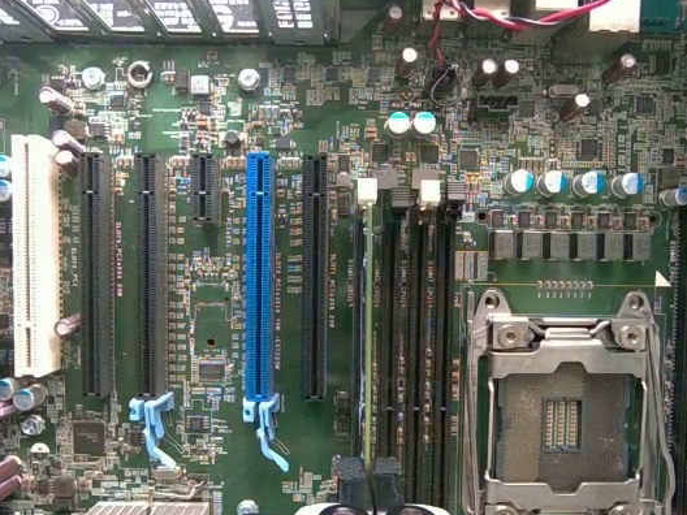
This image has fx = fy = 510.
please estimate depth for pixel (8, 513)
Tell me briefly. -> It's roughly 0.193 m from the lens.
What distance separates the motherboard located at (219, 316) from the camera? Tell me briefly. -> The camera is 0.196 m from the motherboard located at (219, 316).
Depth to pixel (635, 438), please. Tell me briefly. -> It's 0.195 m away.
